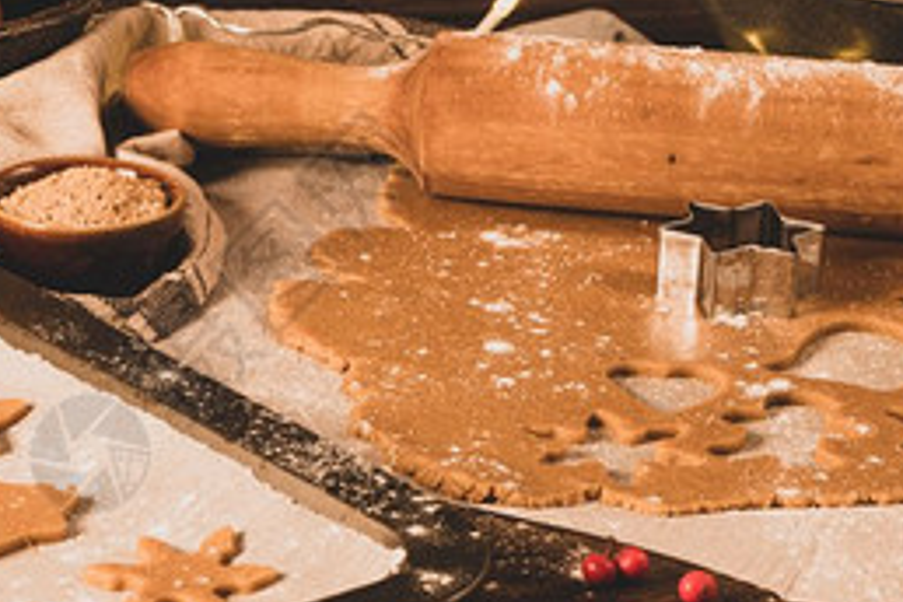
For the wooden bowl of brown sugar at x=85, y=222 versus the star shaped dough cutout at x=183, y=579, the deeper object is the wooden bowl of brown sugar.
